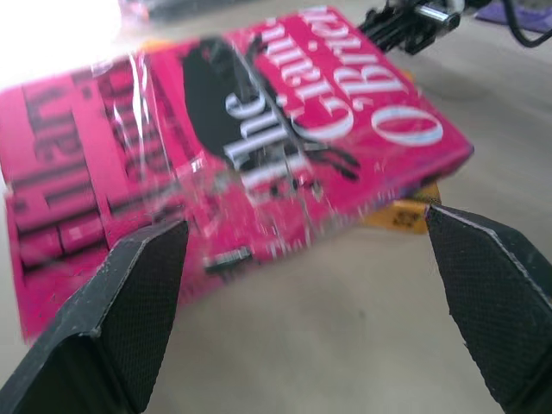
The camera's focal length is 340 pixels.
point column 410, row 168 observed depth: 172 mm
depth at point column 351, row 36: 229 mm
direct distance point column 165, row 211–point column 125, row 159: 36 mm
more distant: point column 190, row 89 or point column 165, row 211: point column 190, row 89
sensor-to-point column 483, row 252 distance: 73 mm
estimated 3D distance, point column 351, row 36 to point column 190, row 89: 117 mm
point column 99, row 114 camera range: 178 mm
